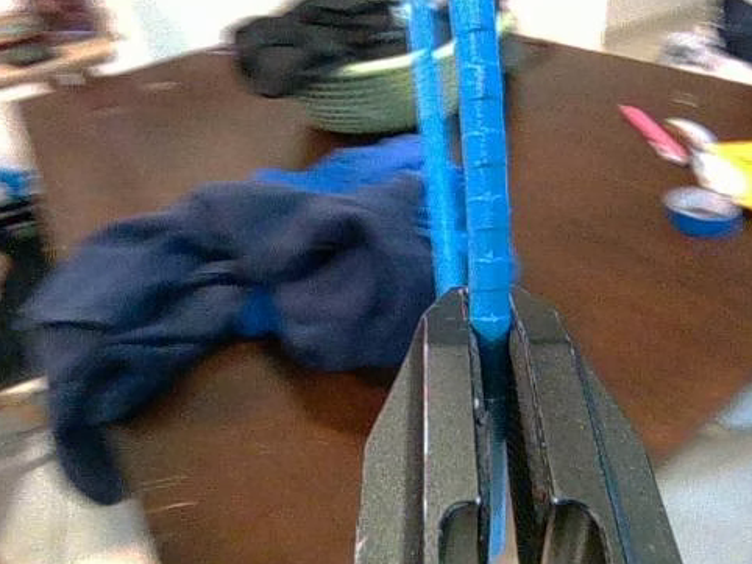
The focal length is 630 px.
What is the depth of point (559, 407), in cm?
7.6
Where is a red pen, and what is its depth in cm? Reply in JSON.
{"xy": [668, 148], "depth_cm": 55.6}
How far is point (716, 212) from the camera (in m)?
0.44
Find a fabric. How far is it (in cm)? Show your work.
Location: (325, 270)
Opposite edges: (50, 394), (417, 215)
Apparent span = √((417 - 50)² + (394 - 215)²) = 408 px
Physical span ≈ 23.5 cm
Depth = focal length · physical span / apparent span = 630 · 23.5 / 408 = 36.3 cm
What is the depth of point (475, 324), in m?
0.09
